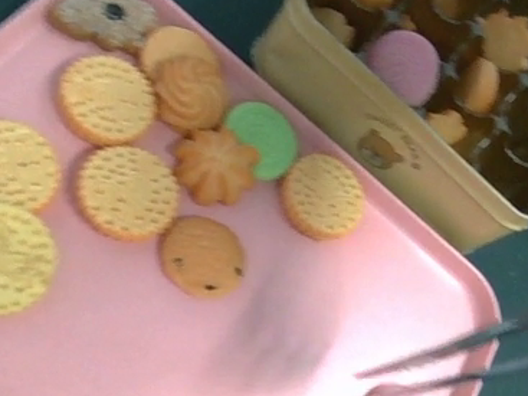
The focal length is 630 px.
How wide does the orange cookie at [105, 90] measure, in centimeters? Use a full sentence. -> The physical width of the orange cookie at [105, 90] comes out to 4.6cm.
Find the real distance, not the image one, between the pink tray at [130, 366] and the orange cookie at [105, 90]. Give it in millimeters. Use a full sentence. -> As the crow flies, the pink tray at [130, 366] to the orange cookie at [105, 90] is 134mm.
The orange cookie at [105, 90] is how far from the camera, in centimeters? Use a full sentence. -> The orange cookie at [105, 90] has a depth from the camera of 30.4cm.
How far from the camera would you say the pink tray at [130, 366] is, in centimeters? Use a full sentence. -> From where the picture was taken, the pink tray at [130, 366] is about 28.2cm away.
